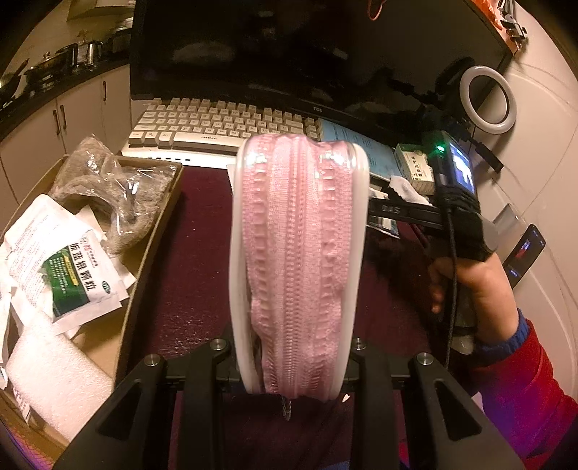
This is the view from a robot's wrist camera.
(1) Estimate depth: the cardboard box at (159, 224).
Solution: 16.0 cm
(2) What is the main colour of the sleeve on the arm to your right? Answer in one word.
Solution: Red
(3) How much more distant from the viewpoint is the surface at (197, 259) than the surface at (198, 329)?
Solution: 3.8 cm
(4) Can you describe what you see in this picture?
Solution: A dark maroon table with a keyboard and a large black screen at the back, a cardboard box of packaging on the left, a ribbed pink object with white edges in the middle, and a person's hand gripping a black device on the right.
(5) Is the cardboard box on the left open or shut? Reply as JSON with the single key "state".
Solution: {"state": "open"}
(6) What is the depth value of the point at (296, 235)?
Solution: 5.4 cm
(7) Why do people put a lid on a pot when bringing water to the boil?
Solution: To trap heat so it boils faster
